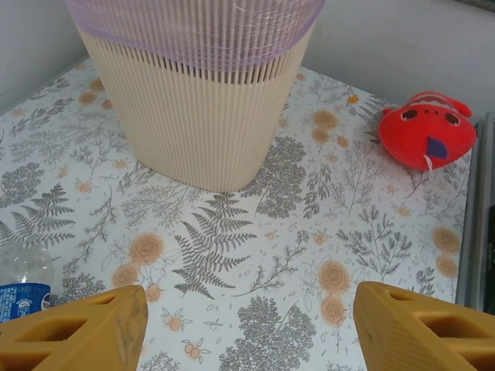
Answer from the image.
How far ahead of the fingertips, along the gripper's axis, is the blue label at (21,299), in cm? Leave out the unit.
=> 14.1
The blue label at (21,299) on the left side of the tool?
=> Yes.
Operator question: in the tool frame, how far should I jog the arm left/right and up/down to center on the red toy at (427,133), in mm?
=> right by 251, then down by 44
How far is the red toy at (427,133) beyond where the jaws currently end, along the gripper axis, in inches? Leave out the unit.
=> 13.7
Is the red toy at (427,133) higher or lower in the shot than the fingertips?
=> Higher.
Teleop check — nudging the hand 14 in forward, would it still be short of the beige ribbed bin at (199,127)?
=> No.
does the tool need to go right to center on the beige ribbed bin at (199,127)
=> No.
